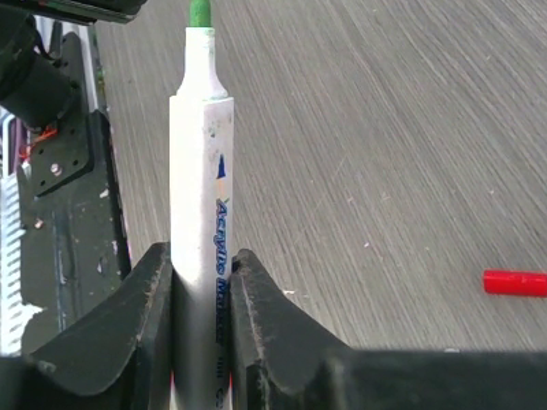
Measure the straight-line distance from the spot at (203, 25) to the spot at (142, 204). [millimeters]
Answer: 380 millimeters.
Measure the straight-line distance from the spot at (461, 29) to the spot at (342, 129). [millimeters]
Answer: 104 millimeters.
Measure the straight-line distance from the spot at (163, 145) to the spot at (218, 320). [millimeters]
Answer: 389 millimeters.
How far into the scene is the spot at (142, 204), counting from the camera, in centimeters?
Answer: 47.6 centimeters.
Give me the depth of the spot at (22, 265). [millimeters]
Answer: 503 millimeters.
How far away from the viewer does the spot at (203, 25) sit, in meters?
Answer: 0.110 meters.
